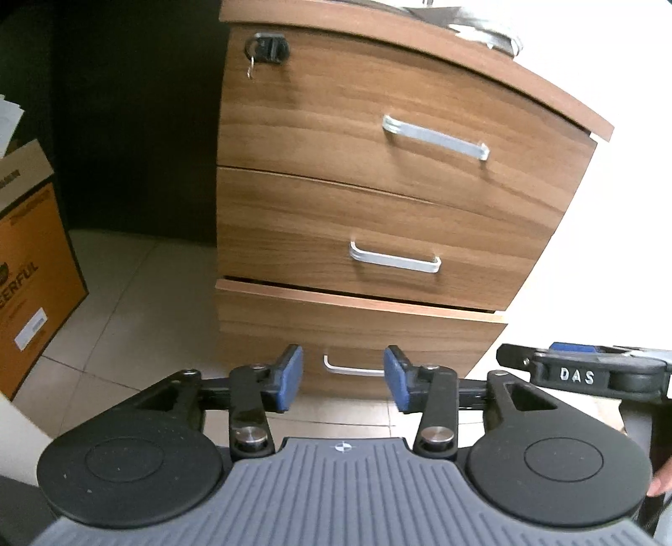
Who's closer to the camera, the bottom drawer at (357, 332) or pixel (462, 57)?
=> It's pixel (462, 57).
camera distance: pixel (324, 126) less than pixel (279, 49)?
=> Nope.
Less than 94 cm from the camera: is that where pixel (456, 334) is?
=> Yep.
Give the depth of pixel (248, 64) relative to the camera. A rough figure will do.
=> Roughly 21 cm.
Checking: how far is pixel (609, 230) from my camera right now? A rough figure will do.
=> Pixel (609, 230) sits about 70 cm away.
Please tell me the depth of pixel (572, 103) as seen from the camera. A rough figure will do.
=> Roughly 22 cm.
What's the length of the vector from pixel (456, 334) to the bottom drawer at (357, 332)? A rough figure will do.
=> About 14 cm apart.
